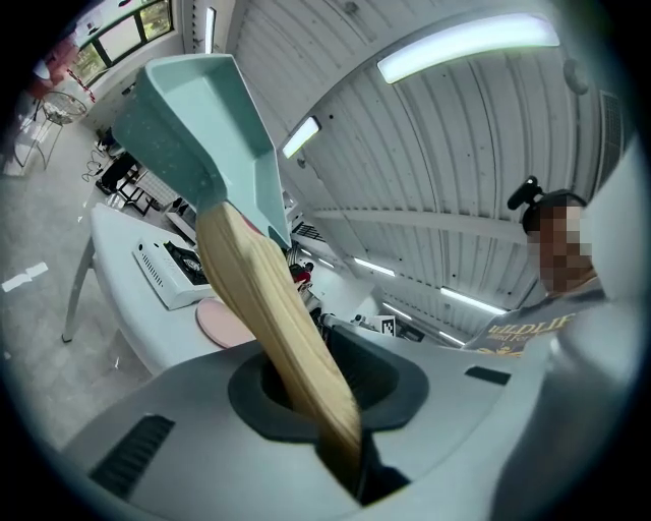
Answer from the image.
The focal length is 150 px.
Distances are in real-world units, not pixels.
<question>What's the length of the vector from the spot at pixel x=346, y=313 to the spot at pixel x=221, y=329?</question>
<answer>5.50 m.</answer>
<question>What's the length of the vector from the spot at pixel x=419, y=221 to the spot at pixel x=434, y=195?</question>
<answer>0.46 m.</answer>
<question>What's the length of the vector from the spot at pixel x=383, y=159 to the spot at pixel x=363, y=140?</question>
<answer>0.38 m.</answer>
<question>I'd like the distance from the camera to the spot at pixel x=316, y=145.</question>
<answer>2.39 m.</answer>
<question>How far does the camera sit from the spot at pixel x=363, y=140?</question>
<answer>1.77 m.</answer>
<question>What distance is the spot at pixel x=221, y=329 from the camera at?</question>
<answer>0.50 m.</answer>
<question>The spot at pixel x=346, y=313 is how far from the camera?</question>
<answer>5.51 m.</answer>
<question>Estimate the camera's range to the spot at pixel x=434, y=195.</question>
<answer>1.67 m.</answer>
